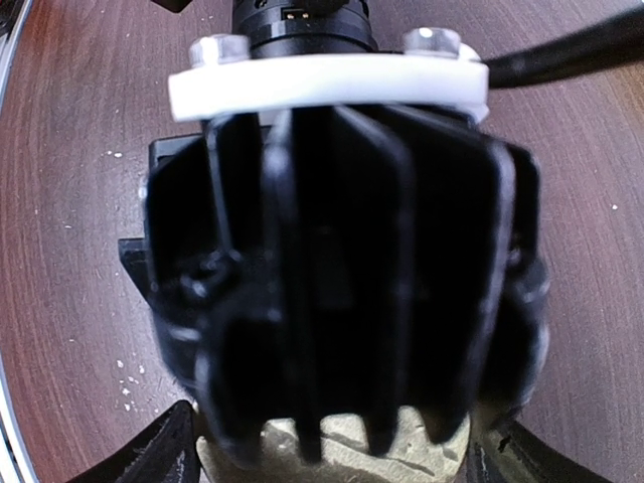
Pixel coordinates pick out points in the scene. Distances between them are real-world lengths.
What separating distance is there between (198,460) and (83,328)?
114 mm

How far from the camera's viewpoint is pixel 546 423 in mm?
142

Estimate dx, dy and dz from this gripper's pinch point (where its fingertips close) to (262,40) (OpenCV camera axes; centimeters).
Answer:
(-2.5, -12.6, 1.6)

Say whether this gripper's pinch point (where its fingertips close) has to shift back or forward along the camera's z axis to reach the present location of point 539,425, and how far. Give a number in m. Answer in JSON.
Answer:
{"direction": "forward", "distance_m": 0.050}

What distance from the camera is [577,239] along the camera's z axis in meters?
0.16

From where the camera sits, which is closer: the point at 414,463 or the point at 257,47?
the point at 414,463

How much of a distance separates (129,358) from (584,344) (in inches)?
9.75

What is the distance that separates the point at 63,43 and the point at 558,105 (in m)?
0.38

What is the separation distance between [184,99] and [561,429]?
22.3 centimetres

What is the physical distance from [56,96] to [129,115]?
3.22 inches

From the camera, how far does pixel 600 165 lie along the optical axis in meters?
0.17

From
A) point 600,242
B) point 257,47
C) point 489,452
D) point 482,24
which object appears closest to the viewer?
point 489,452

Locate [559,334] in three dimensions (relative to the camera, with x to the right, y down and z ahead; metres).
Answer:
(0.127, 0.052, 0.151)

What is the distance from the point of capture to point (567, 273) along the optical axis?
0.16 meters

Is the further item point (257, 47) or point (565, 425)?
point (565, 425)

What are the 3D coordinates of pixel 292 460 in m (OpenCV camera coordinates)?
(-0.010, 0.061, 0.081)

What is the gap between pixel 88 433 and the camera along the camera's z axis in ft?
0.45

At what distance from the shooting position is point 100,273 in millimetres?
155

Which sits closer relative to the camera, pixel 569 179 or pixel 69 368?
pixel 69 368

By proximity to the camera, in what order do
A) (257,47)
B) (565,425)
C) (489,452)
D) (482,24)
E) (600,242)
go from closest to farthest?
1. (489,452)
2. (257,47)
3. (565,425)
4. (600,242)
5. (482,24)

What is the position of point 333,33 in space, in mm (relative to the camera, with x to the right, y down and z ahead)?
(2, -72, 105)

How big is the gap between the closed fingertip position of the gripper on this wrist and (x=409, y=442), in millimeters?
24

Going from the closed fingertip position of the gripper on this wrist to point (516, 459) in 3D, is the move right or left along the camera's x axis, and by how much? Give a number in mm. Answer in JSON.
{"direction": "right", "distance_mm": 43}

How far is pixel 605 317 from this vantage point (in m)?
0.15

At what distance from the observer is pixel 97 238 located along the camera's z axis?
15.9 centimetres

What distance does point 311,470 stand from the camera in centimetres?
8.0

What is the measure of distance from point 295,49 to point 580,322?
196mm
